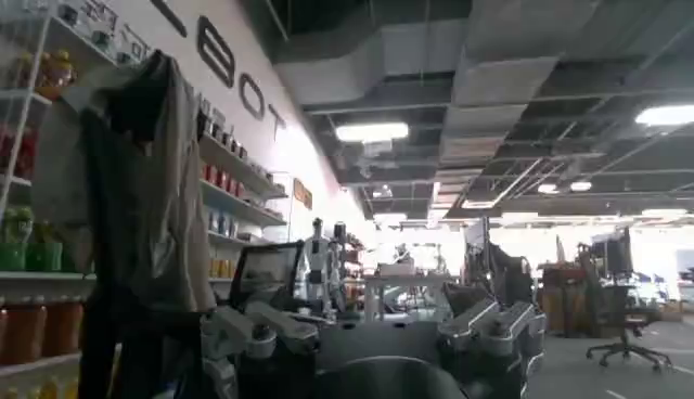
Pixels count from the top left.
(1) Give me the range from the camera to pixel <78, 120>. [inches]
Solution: Roughly 36.1 inches from the viewpoint.
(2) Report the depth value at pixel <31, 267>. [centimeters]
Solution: 105.3 centimeters, roughly.
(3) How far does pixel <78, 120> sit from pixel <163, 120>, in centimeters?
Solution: Looks like 20.1 centimeters.
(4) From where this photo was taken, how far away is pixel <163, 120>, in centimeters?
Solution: 98.7 centimeters or so.
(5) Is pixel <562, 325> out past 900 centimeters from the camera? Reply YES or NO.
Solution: NO
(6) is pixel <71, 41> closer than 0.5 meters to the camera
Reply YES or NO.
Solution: NO
